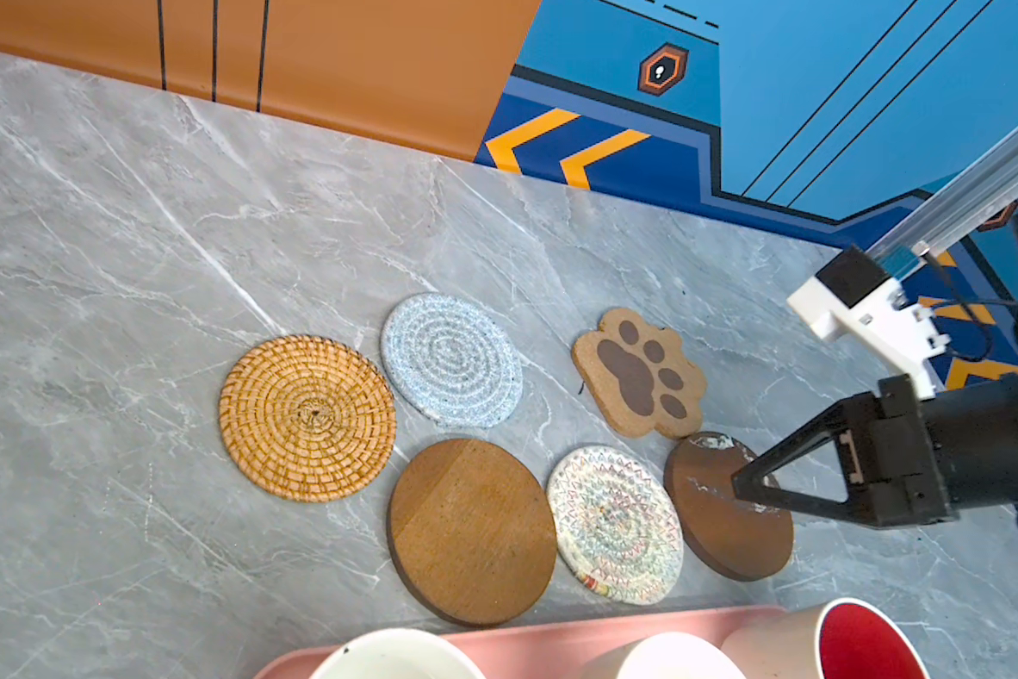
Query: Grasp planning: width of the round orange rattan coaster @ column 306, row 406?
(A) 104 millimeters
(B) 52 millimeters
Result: A
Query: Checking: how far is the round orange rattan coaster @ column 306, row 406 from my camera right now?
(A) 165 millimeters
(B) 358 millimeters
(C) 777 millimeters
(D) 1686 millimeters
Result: B
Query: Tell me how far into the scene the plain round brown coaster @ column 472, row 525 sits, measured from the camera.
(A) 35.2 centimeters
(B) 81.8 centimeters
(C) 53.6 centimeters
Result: A
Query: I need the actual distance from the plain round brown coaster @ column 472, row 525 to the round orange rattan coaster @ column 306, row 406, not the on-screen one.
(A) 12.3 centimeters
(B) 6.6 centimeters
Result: A
